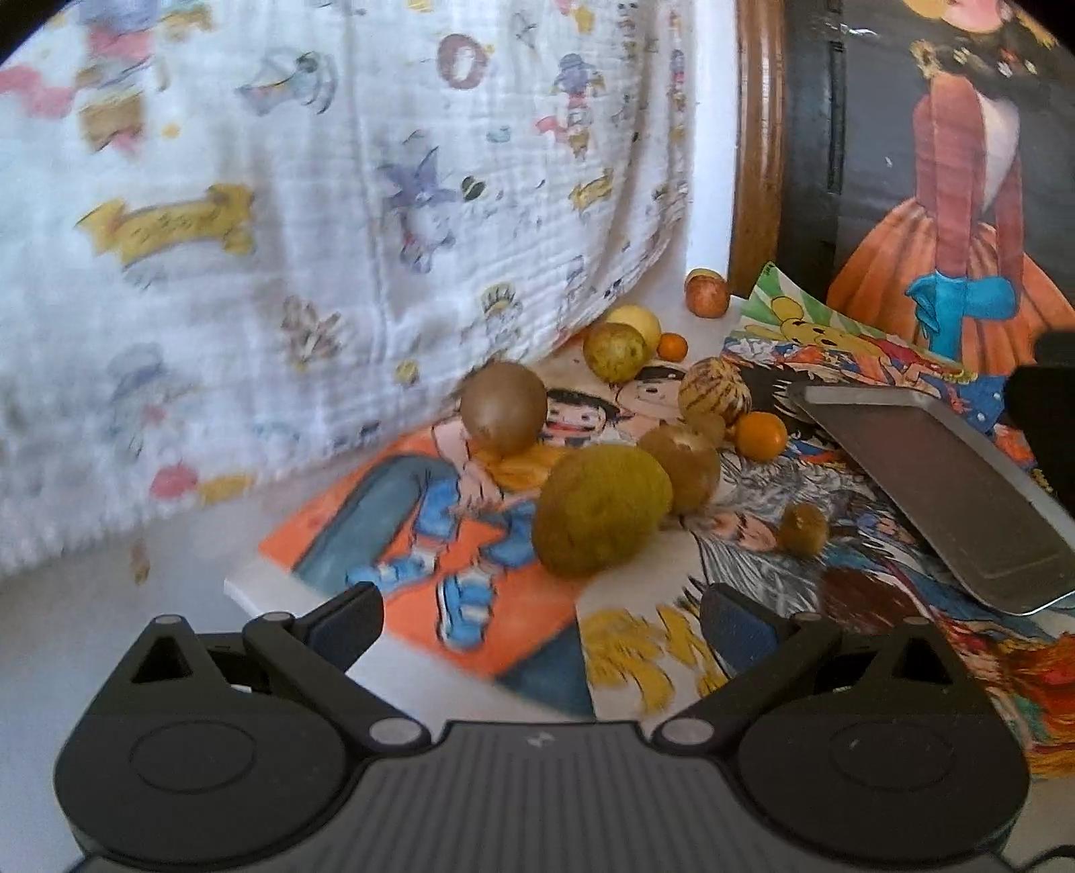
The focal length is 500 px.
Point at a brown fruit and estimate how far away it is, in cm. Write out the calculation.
Pixel: (680, 467)
Edges: (665, 424), (705, 502)
Size in the image = √((705 − 665)² + (502 − 424)²) = 88 px
True size ≈ 4.7 cm
Depth = focal length × true size / size in the image = 500 × 4.7 / 88 = 26.7 cm
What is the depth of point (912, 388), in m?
0.416
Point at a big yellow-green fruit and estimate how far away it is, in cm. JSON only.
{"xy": [602, 510], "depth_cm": 20.3}
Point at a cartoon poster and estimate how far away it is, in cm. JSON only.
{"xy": [430, 536], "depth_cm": 23.6}
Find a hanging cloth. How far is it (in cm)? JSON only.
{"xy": [336, 235], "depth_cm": 18.9}
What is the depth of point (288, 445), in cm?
21.1
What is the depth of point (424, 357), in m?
0.258
